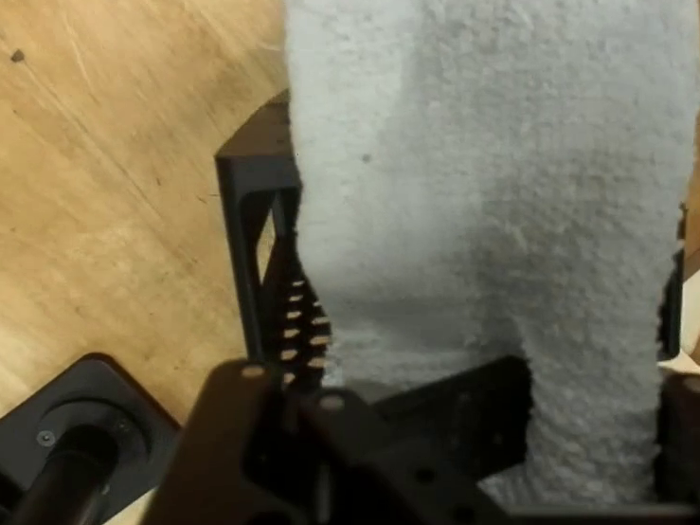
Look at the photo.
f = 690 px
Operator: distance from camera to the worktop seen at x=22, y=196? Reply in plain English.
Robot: The distance between the lens and the worktop seen at x=22, y=196 is 32.8 cm.
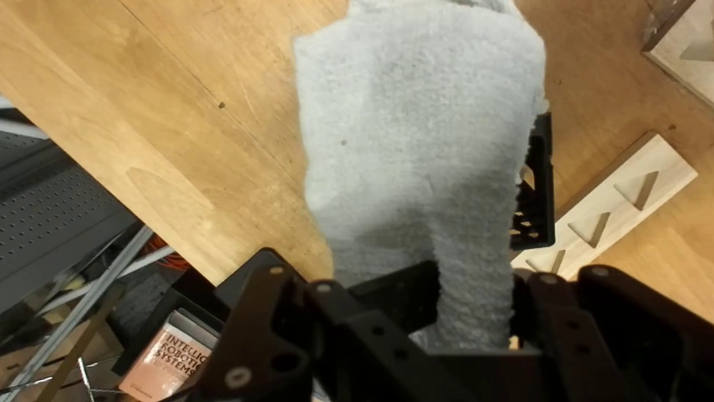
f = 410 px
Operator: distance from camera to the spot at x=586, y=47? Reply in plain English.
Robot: The distance between the lens and the spot at x=586, y=47 is 32.3 cm.
